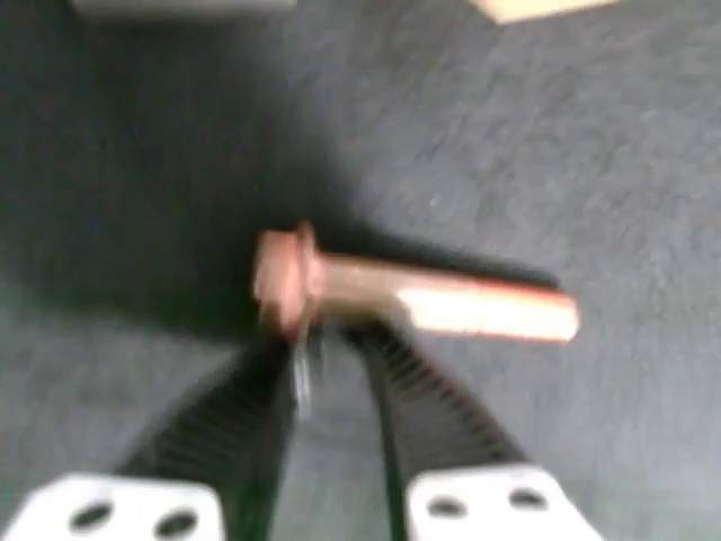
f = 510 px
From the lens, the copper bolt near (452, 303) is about 10 centimeters away.
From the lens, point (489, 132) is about 9 centimeters away.
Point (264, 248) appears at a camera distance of 9 centimeters.
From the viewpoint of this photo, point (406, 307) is 10 centimeters away.
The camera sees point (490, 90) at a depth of 9 centimeters.
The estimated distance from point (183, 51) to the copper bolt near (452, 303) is 7 centimeters.
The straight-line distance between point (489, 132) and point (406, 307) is 4 centimeters.
